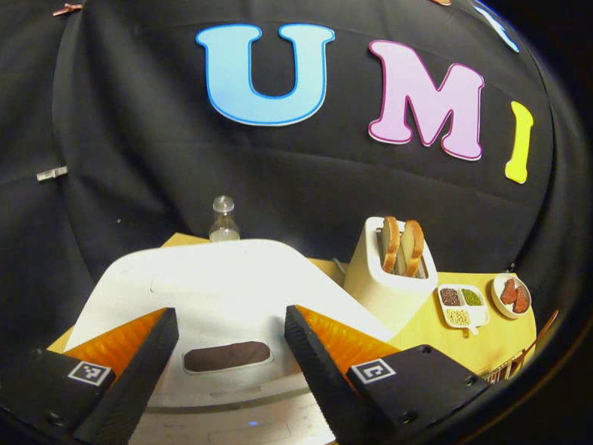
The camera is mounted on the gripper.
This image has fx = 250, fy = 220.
The spot at [229, 52] vs the toaster located at [391, 277], which is nearer the lens?
The toaster located at [391, 277]
Tell me how far into the scene the spot at [285, 169] sits, measured from the camera.
56.0 cm
Is the small bottle located at [222, 218] in excess of 90 cm from the lens? True or false?
False
Give me the direct distance from the small bottle located at [222, 218] to the toaster located at [391, 277].
30.2 cm
